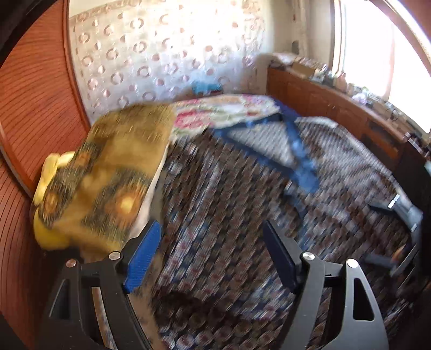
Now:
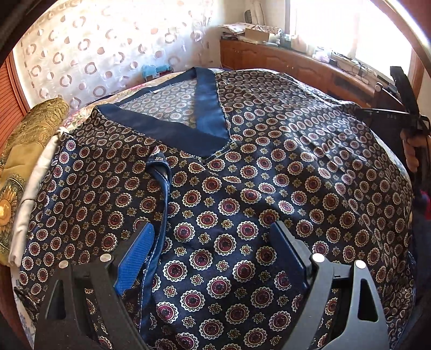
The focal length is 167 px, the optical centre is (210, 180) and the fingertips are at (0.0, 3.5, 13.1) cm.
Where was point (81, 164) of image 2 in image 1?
[217, 181]
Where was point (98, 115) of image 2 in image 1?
[213, 137]
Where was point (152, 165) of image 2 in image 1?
[287, 195]
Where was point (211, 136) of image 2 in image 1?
[309, 182]
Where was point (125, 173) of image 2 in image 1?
[265, 197]
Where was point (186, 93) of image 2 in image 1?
[281, 137]
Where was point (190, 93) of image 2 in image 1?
[284, 138]
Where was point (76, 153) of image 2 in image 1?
[207, 169]
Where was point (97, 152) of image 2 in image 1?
[231, 174]
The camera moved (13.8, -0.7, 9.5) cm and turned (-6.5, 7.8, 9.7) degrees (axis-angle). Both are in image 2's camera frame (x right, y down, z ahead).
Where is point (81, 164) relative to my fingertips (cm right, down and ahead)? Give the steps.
In image 1: (217, 181)
Lens distortion: too large to triangulate
Depth by eye ≈ 16.5 cm
Right of the camera ≈ -16.6 cm
Down from the camera ≈ -2.1 cm
From the fingertips = (right, down, depth) − fingertips = (-16.6, -2.1, 16.5) − (0.0, 3.5, 13.1) = (-16.6, -5.6, 3.4) cm
Between the fingers? no
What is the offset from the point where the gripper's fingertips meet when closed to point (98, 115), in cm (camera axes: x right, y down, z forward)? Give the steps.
In image 1: (213, 137)
Lens distortion: too large to triangulate
Depth by eye ≈ 22.5 cm
Right of the camera ≈ -19.5 cm
Down from the camera ≈ -11.4 cm
From the fingertips = (right, down, depth) − fingertips = (-19.5, -11.4, 22.5) − (0.0, 3.5, 13.1) = (-19.5, -14.9, 9.4) cm
Between the fingers? no
